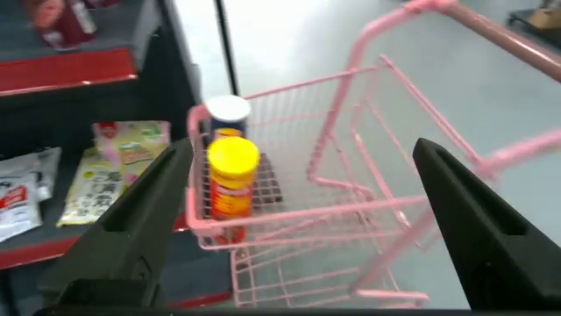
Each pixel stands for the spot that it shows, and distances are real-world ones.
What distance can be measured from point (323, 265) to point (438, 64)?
1.865 metres

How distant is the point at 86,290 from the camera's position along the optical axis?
62 millimetres

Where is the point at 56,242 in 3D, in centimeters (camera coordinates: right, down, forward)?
(-51.9, 19.2, 67.1)

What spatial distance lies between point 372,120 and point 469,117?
2.006 ft

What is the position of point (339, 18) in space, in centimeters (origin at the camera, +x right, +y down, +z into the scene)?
(55.7, -131.7, 270.2)

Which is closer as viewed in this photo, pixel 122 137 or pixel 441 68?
pixel 122 137

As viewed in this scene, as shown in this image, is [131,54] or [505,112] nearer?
[131,54]

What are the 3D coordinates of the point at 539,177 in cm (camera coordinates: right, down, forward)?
(128.1, 8.8, 143.4)

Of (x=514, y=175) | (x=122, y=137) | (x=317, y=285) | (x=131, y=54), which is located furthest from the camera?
(x=514, y=175)

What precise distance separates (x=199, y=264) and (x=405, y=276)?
0.758 metres

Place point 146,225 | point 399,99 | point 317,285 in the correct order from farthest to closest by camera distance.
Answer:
point 399,99, point 317,285, point 146,225

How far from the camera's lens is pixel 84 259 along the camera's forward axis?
0.221 ft

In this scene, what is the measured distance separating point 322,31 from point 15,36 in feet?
8.061

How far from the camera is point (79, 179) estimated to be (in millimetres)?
744

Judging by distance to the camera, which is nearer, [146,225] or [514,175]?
[146,225]

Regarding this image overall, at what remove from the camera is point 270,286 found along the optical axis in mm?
979

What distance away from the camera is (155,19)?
1.823 feet

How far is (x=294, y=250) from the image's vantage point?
1092mm

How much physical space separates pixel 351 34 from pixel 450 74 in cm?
87.4

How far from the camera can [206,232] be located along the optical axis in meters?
0.441

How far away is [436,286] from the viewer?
106.0 cm

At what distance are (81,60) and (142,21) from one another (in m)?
0.128

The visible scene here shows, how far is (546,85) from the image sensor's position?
1957mm
